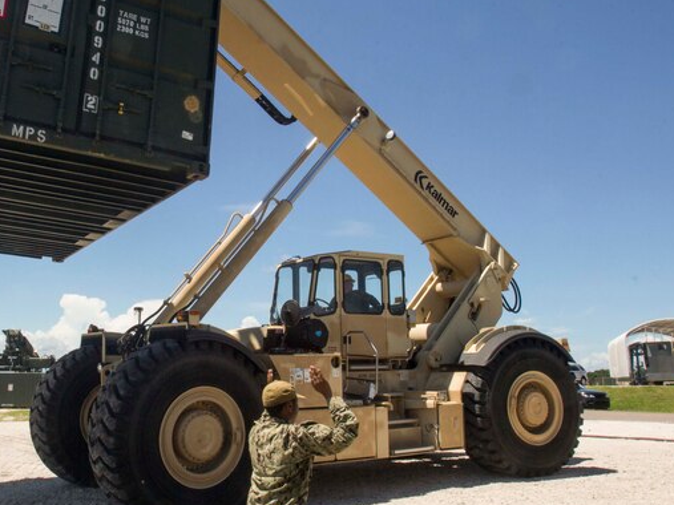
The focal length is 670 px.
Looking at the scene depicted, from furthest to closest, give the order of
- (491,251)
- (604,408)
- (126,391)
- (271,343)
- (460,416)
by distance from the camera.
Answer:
1. (604,408)
2. (491,251)
3. (460,416)
4. (271,343)
5. (126,391)

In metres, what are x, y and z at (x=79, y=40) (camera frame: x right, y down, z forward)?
(-2.13, -1.75, 5.24)

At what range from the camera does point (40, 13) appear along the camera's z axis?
16.6ft

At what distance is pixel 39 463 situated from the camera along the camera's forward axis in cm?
1016

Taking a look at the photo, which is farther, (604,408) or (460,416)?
(604,408)

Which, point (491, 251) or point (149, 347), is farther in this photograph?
point (491, 251)

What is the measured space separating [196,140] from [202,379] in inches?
89.4

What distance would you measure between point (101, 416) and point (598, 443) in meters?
11.1

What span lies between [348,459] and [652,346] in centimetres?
3963

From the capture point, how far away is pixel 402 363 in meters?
9.88

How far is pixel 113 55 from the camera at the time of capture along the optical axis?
17.8 feet

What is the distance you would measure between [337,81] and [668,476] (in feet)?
21.6

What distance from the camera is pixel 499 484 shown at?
8.58m

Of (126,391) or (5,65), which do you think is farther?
(126,391)

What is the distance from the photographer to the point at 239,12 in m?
8.02

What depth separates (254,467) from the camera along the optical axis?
3537 millimetres

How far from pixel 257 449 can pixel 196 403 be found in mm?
2787

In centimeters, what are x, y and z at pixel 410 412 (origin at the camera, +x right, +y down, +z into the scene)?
(96, 223, 947)

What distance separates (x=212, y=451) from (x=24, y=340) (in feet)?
162

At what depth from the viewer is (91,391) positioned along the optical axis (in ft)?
26.5

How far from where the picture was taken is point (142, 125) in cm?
550

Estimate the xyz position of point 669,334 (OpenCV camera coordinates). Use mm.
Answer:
(26755, 6727, 59009)

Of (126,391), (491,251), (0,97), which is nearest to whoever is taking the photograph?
(0,97)
